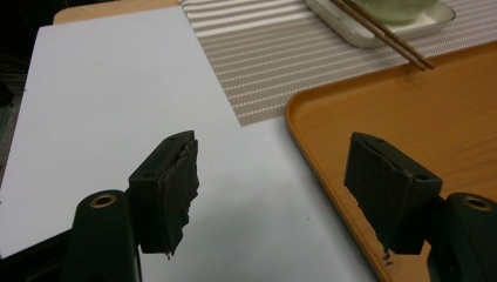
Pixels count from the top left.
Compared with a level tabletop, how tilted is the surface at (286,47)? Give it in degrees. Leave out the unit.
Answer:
1
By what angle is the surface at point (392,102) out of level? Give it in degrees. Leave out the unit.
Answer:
1
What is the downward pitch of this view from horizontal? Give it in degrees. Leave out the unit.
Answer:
52
